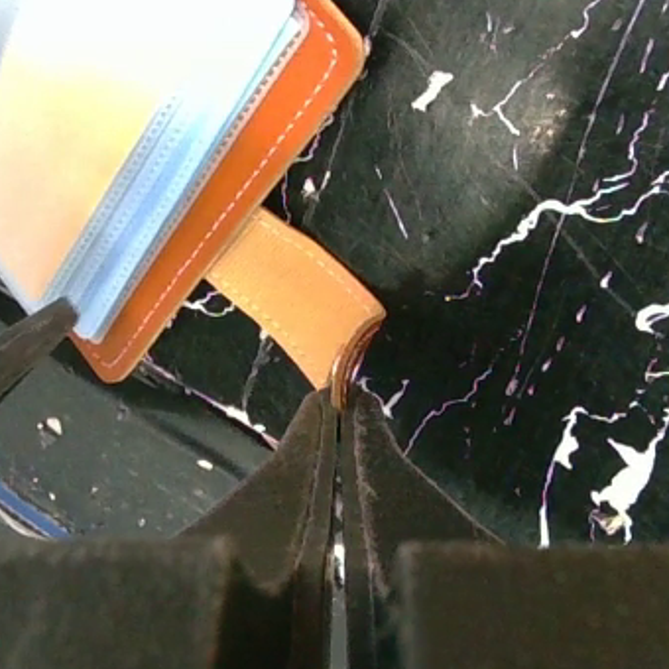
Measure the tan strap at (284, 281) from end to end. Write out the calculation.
Physical size ≈ 3.5 cm
Edges: (238, 235), (360, 357)
Apparent size = √((360 − 238)² + (357 − 235)²) = 173 px
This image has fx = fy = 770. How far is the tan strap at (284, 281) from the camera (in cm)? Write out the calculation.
Distance = focal length × physical size ÷ apparent size = 770 × 3.5 ÷ 173 = 15.6 cm
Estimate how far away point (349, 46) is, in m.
0.13
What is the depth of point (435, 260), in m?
0.15
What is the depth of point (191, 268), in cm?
15.7
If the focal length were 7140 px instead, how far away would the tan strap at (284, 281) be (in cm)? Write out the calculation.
Distance = focal length × physical size ÷ apparent size = 7140 × 3.5 ÷ 173 = 144.5 cm
